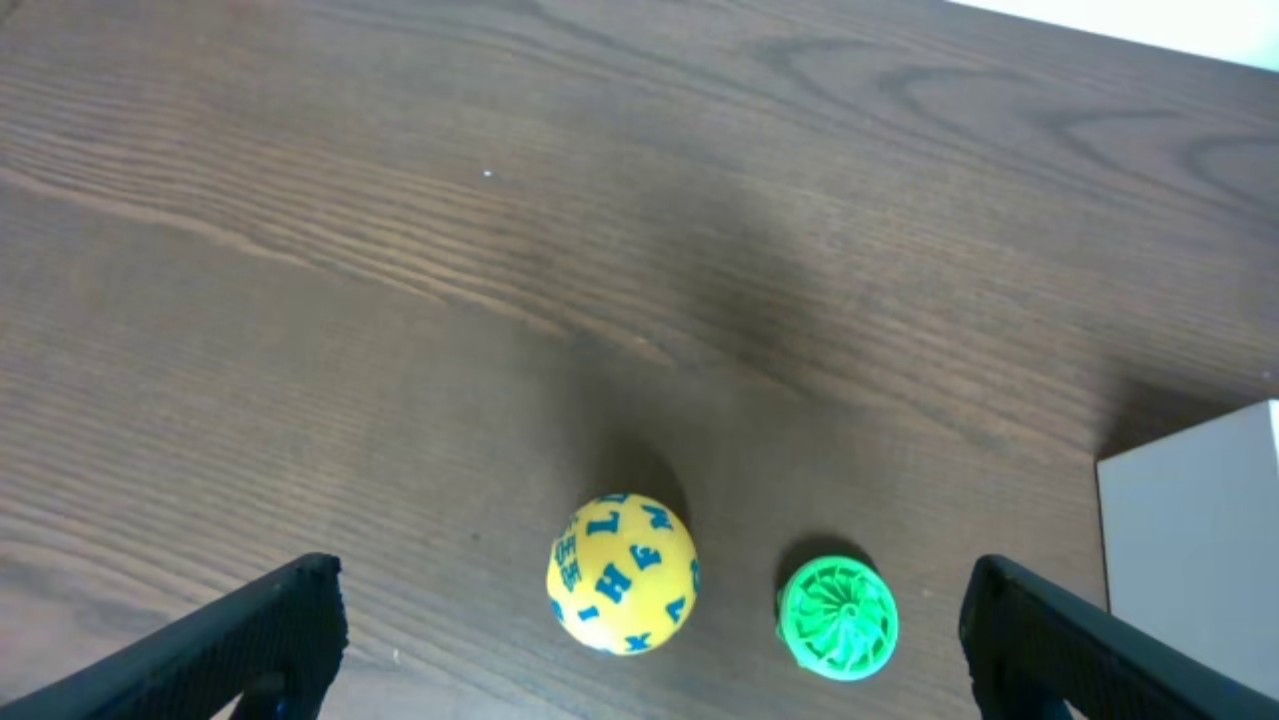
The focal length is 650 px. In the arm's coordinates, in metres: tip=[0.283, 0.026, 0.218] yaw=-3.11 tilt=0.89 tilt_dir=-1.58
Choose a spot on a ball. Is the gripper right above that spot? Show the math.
Ball: at (624, 573)
Where the gripper would land: (616, 633)
Offset right in the image ≈ 0.003 m
Offset up in the image ≈ 0.022 m
Image right, in the arm's axes = (cos(yaw), sin(yaw)) = (cos(-3.11), sin(-3.11)) = (-1.000, -0.032)
Image up, in the arm's axes = (-sin(yaw), cos(yaw)) = (0.032, -1.000)
Move = offset right × image right + offset up × image up = 0.003 × (-1.000, -0.032) + 0.022 × (0.032, -1.000) = (-0.002, -0.022) m
Target = tip + move = (0.283, 0.026) + (-0.002, -0.022) = (0.281, 0.004) m
Length of the move = √((-0.002)² + (-0.022)²) = 0.022 m
Lined up (within 0.02 m)? 0.022 ≥ 0.02, so no
